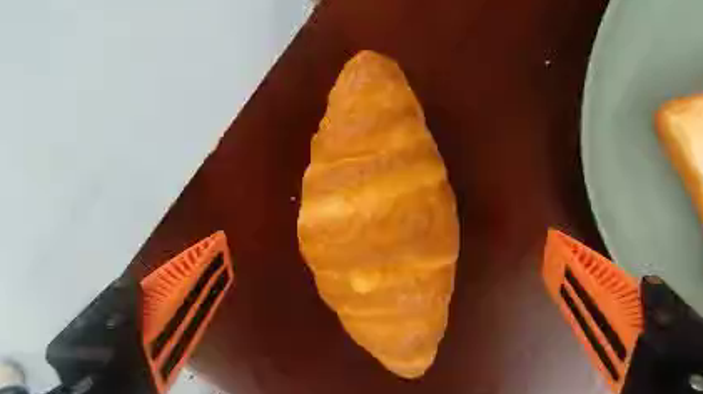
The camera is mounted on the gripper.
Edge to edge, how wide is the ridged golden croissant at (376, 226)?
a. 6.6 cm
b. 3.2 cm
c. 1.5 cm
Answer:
a.
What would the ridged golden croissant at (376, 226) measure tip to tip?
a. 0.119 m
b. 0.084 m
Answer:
a.
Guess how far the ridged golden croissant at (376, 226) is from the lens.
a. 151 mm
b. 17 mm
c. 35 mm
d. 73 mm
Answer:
a.
